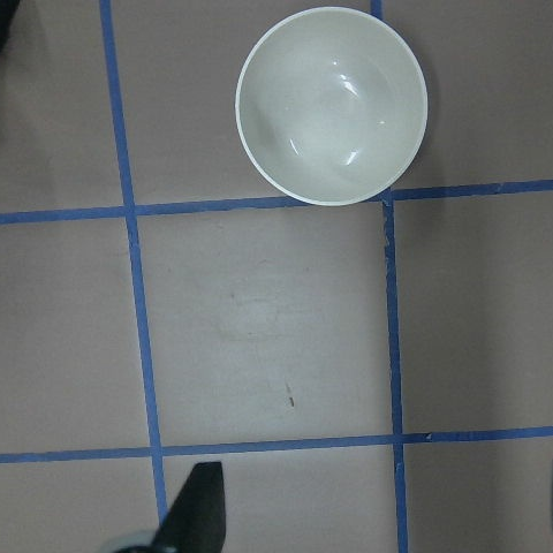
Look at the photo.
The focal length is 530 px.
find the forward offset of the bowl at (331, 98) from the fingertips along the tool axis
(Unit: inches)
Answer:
13.5 in from the fingertips.
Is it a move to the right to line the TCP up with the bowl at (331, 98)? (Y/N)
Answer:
N
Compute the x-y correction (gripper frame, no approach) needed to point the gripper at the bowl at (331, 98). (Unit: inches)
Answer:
Shift 1.0 in to the left and 7.2 in up.
